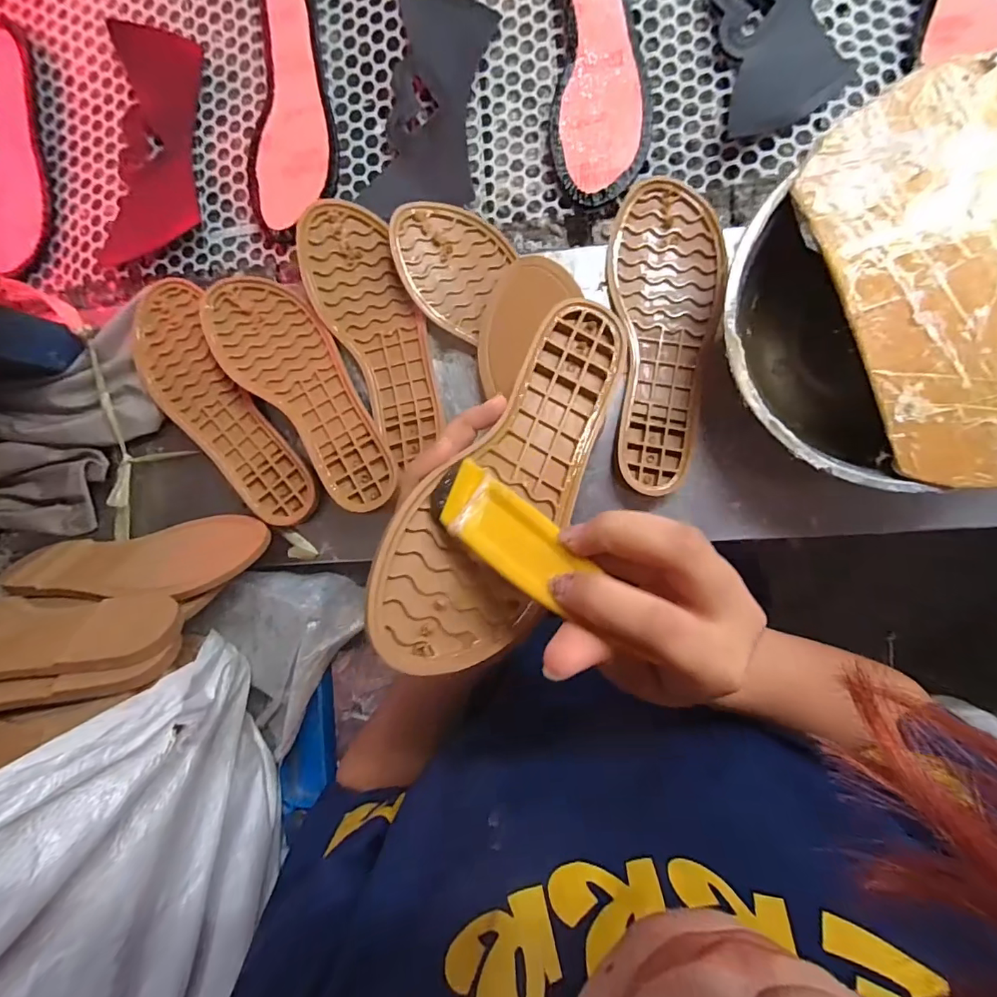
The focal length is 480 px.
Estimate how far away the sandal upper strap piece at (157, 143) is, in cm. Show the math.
Endpoints: (143, 24), (134, 262)
Real size ≈ 21.8 cm
Apparent size = √((143 − 134)² + (262 − 24)²) = 238 px
Distance from the camera = focal length × real size ÷ apparent size = 480 × 21.8 ÷ 238 = 44.0 cm
